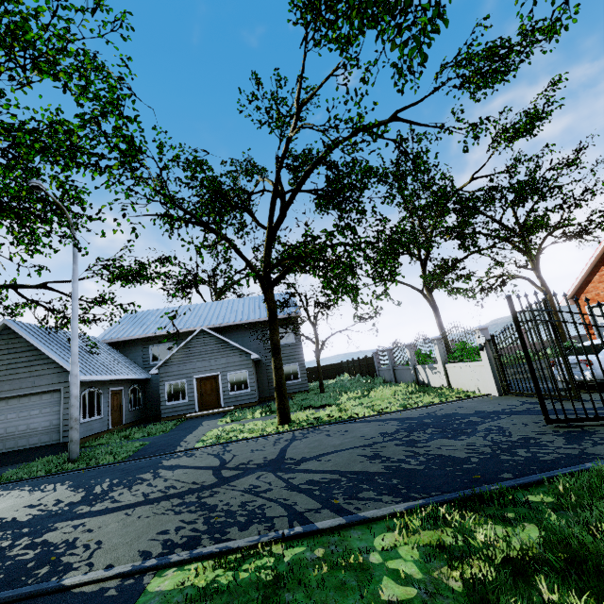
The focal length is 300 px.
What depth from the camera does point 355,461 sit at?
20.7ft

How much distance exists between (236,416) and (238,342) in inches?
358

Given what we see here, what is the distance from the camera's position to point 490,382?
1138 cm

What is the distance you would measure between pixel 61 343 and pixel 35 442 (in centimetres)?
512

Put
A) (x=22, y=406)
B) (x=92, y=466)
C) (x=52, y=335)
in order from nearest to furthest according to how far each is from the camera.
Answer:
1. (x=92, y=466)
2. (x=22, y=406)
3. (x=52, y=335)

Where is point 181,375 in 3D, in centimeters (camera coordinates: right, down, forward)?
(-789, 480, 1981)

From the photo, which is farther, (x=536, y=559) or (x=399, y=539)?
(x=399, y=539)

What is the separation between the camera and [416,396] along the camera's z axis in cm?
1326

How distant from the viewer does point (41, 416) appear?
14.3 meters

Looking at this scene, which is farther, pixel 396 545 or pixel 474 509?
pixel 474 509

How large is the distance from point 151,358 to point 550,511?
24040mm

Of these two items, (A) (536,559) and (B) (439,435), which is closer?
(A) (536,559)

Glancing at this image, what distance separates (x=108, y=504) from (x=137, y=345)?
18.8 m

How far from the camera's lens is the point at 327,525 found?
3930mm

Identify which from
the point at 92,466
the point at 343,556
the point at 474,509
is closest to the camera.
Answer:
the point at 343,556

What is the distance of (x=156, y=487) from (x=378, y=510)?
203 inches

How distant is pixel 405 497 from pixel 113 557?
4.12 meters

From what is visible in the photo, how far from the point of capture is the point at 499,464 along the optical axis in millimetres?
5031

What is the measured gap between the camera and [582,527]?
9.77ft

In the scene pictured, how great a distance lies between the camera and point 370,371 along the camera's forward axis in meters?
26.2

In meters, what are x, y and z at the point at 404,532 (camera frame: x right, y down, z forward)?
(1.14, 2.57, 3.36)

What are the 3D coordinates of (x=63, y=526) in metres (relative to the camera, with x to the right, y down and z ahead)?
(-4.26, 4.00, 5.39)

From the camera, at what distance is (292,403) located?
1650cm
